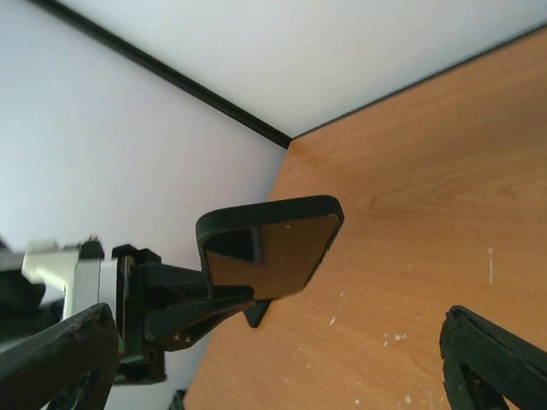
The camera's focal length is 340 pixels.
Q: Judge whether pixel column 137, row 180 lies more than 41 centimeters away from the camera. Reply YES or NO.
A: YES.
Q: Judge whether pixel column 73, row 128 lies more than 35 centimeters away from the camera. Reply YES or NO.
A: YES.
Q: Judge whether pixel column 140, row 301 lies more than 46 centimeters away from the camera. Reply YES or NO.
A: NO.
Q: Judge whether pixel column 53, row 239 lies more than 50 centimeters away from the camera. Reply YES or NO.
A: YES.
